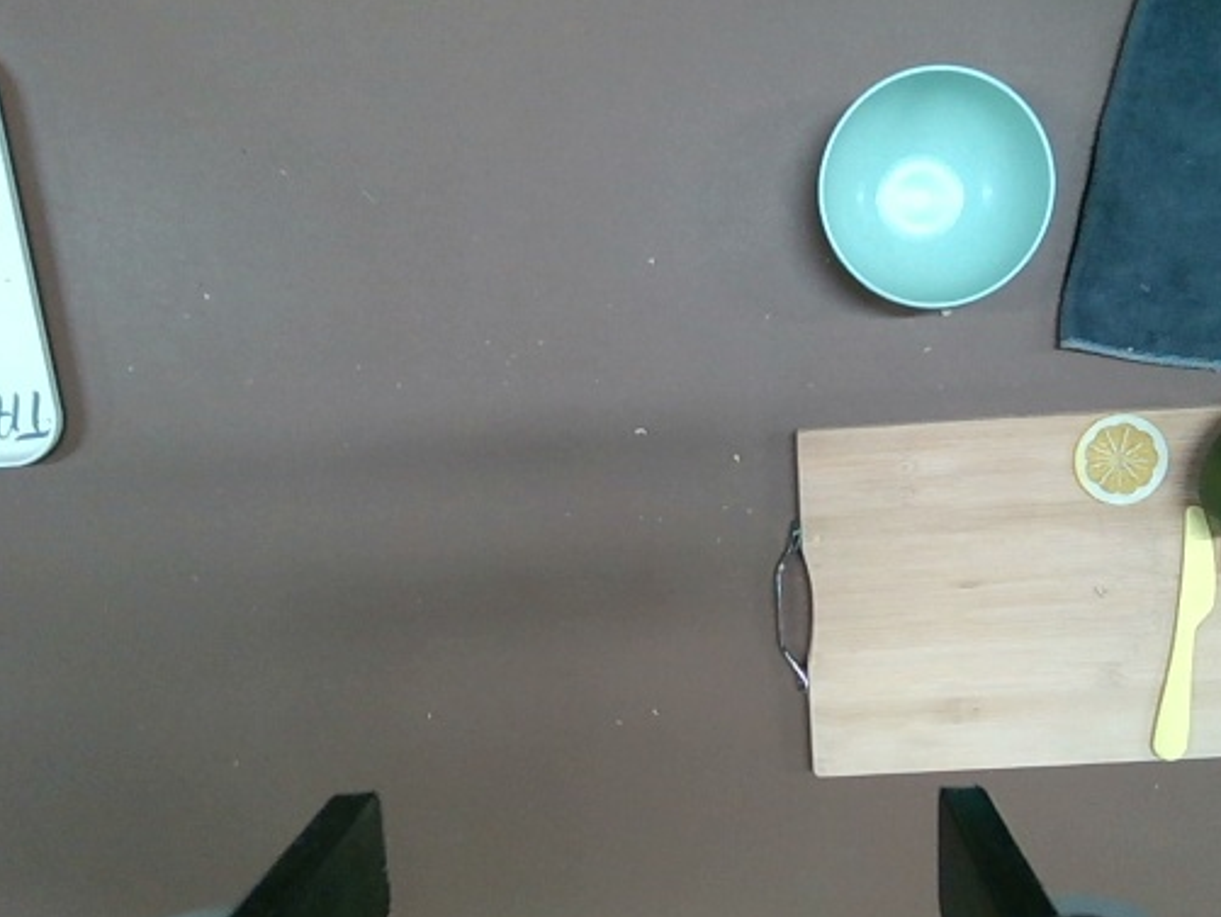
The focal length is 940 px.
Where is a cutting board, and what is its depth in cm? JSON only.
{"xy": [993, 604], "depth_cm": 61.6}
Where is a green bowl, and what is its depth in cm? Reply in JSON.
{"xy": [940, 166], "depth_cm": 57.1}
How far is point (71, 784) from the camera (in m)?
0.662
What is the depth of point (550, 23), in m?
0.570
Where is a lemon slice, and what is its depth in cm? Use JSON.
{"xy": [1122, 451], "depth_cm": 59.5}
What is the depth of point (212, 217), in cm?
59.5
